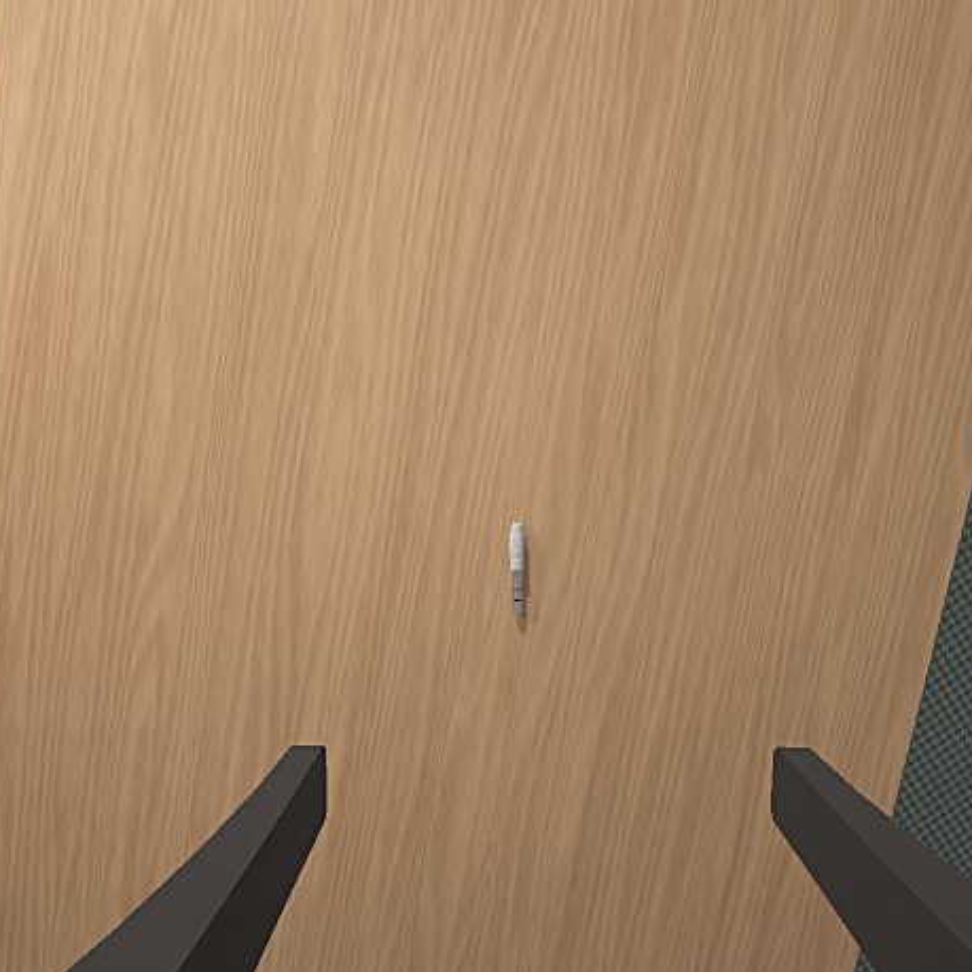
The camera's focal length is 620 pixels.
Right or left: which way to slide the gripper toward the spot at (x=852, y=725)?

right

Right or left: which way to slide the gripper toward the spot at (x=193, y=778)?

left

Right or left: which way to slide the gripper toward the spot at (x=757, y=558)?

right

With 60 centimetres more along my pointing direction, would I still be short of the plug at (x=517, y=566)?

no

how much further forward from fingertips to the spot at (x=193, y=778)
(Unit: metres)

0.278 metres

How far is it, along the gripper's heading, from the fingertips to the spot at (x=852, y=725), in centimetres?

29.5 centimetres

